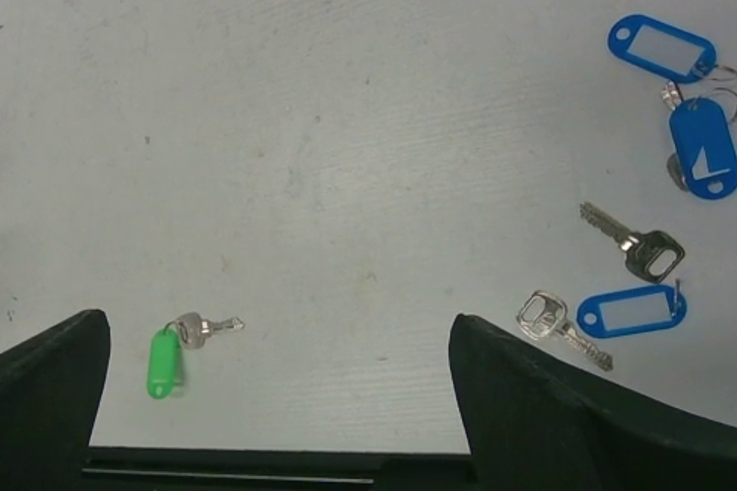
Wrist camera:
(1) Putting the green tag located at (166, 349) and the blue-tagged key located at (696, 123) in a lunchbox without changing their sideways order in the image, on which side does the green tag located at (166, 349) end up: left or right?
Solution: Left.
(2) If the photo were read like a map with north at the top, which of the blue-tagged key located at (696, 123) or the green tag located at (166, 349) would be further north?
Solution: The blue-tagged key.
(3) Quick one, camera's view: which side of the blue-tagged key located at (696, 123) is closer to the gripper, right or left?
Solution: Left.
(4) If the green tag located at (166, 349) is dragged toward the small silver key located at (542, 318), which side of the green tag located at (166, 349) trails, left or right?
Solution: Left.
